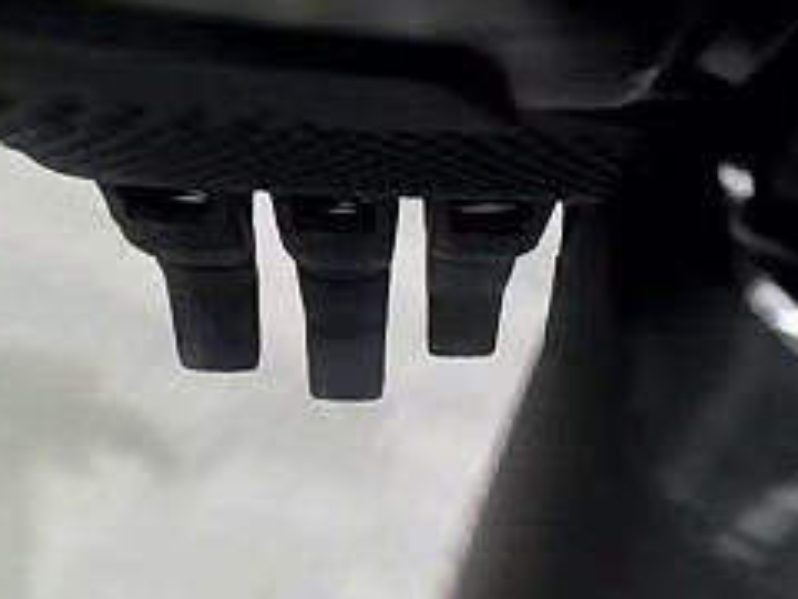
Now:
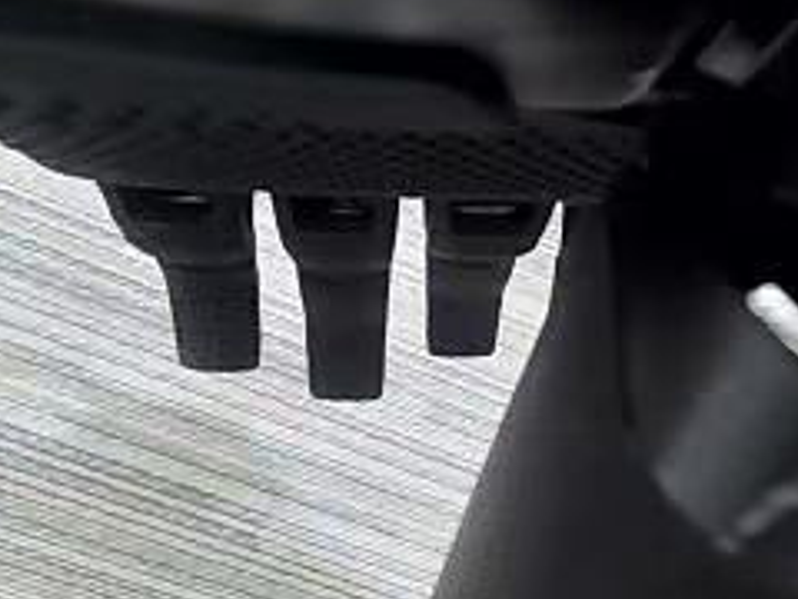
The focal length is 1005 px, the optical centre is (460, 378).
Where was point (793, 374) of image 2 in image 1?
on the gripper
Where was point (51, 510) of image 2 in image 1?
hidden
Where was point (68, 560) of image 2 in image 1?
hidden
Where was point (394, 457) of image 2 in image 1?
hidden
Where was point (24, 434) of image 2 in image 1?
hidden
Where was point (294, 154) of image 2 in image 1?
on the gripper
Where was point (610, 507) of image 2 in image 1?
on the gripper
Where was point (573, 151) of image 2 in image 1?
on the gripper
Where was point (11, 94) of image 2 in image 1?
on the gripper
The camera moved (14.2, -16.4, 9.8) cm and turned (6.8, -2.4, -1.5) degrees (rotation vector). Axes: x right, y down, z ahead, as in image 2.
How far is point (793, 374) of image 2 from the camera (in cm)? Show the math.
Match in image 1: it moves with the camera, so can't triangulate
Depth by eye ~ 5.5 cm
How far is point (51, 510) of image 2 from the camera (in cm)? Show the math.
Match in image 1: hidden, so can't triangulate
Depth by eye ~ 58.8 cm
